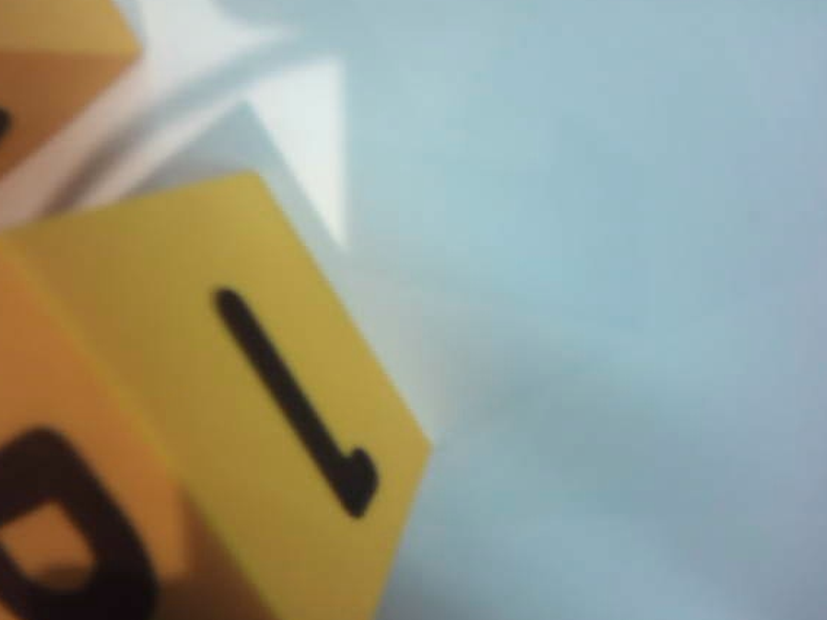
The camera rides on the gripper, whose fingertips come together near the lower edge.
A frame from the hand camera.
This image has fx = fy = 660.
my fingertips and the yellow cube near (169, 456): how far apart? roughly 46 millimetres
